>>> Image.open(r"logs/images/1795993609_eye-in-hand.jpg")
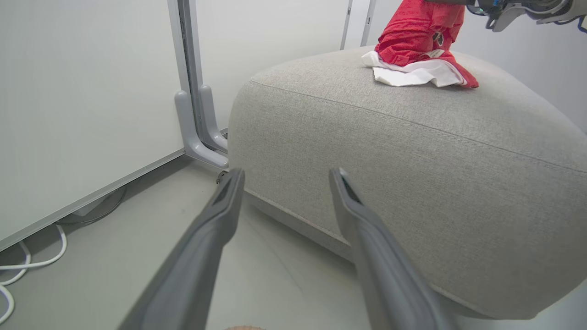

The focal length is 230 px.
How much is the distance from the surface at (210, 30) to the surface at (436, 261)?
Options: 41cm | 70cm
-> 70cm
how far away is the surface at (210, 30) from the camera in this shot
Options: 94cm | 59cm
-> 59cm
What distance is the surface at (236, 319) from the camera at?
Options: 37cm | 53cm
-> 37cm
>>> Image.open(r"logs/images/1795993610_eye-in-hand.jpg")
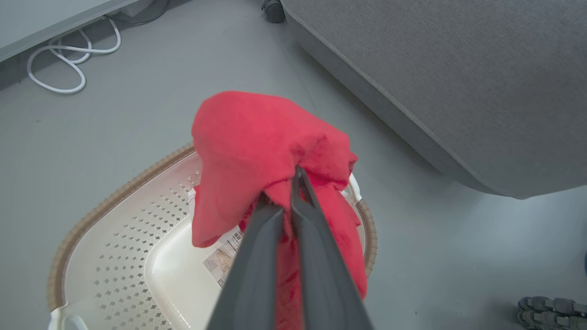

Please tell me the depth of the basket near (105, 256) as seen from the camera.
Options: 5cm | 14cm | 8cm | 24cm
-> 24cm
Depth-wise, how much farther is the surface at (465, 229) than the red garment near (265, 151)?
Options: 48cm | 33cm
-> 33cm
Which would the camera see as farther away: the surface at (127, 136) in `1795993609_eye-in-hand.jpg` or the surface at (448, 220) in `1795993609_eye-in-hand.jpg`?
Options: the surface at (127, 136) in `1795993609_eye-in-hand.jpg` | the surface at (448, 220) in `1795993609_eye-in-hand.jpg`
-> the surface at (127, 136) in `1795993609_eye-in-hand.jpg`
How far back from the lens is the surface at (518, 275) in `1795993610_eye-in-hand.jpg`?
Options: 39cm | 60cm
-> 39cm
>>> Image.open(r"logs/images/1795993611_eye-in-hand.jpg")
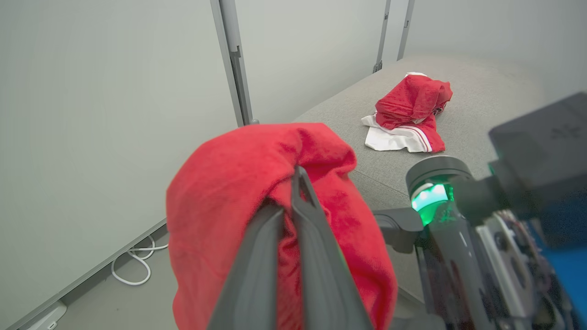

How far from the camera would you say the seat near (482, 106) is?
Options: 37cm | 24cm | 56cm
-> 56cm
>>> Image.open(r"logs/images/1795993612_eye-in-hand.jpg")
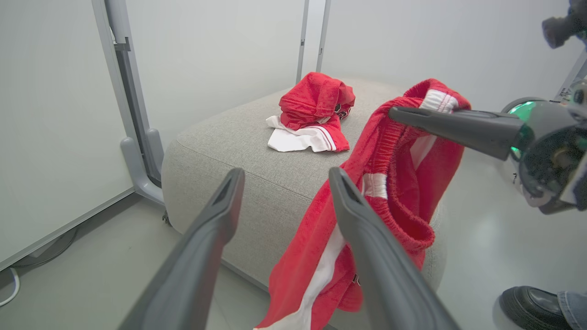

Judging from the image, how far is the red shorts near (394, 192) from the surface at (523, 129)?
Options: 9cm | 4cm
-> 9cm
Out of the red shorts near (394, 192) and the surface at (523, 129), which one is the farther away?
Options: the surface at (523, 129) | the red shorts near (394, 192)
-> the red shorts near (394, 192)
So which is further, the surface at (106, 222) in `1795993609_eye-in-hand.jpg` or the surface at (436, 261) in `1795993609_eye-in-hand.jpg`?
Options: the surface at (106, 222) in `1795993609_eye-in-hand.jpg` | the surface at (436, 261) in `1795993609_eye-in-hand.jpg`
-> the surface at (106, 222) in `1795993609_eye-in-hand.jpg`
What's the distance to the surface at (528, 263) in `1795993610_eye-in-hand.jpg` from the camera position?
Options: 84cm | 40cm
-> 40cm
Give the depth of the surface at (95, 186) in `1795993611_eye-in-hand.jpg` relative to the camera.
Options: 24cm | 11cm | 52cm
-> 52cm
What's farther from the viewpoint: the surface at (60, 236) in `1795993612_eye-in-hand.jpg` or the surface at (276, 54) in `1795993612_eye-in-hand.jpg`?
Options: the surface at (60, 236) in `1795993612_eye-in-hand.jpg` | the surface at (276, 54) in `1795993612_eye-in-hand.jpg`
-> the surface at (276, 54) in `1795993612_eye-in-hand.jpg`
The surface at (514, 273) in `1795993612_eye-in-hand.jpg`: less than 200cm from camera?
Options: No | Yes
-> Yes
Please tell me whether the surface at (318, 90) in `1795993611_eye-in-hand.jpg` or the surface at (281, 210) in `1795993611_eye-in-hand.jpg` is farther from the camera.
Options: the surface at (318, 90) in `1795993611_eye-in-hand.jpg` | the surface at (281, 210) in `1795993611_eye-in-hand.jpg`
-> the surface at (318, 90) in `1795993611_eye-in-hand.jpg`
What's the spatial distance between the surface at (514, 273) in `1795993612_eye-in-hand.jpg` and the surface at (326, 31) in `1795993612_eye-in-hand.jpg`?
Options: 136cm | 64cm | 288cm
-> 136cm
